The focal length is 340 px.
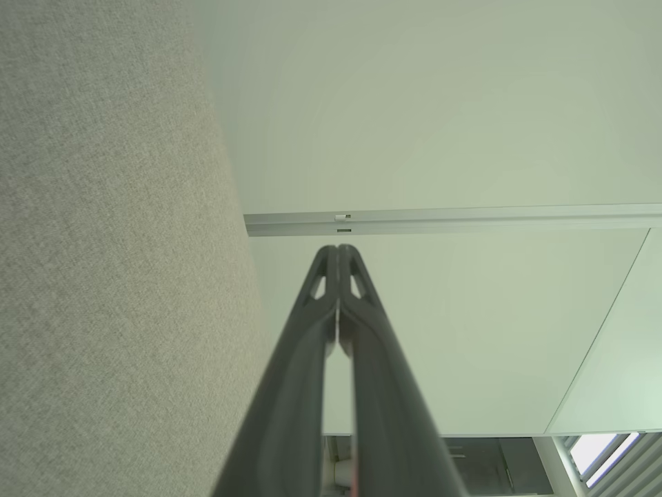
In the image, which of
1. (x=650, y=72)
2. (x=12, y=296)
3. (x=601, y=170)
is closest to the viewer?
(x=12, y=296)

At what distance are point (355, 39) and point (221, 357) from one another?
56.4 centimetres

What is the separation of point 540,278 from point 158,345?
88.0cm

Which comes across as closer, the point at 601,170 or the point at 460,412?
the point at 601,170

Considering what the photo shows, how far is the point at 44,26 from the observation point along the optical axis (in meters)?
0.148

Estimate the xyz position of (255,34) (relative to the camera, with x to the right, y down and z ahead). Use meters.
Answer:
(-0.136, -0.389, 0.587)

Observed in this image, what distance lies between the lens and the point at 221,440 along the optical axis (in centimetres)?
33.9

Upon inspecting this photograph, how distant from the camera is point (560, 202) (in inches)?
27.89

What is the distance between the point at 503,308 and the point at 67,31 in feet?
3.250

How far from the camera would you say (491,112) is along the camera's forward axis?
0.626m

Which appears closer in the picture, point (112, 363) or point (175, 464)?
point (112, 363)

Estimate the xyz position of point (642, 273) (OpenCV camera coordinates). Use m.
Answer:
(0.758, 0.060, 0.794)

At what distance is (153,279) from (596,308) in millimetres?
1050

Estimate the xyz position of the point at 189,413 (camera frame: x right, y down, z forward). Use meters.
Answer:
(-0.117, 0.138, 0.279)

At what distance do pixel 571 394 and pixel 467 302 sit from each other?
0.544 m

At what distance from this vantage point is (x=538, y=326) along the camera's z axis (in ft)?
3.036

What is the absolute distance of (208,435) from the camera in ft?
1.021

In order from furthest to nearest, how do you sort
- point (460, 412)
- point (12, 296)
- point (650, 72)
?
point (460, 412) > point (650, 72) > point (12, 296)

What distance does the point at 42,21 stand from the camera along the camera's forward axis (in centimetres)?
14.6

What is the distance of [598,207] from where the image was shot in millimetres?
699

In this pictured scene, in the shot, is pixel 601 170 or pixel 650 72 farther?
pixel 601 170

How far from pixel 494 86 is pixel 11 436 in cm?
74.2

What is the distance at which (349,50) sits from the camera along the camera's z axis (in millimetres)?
593
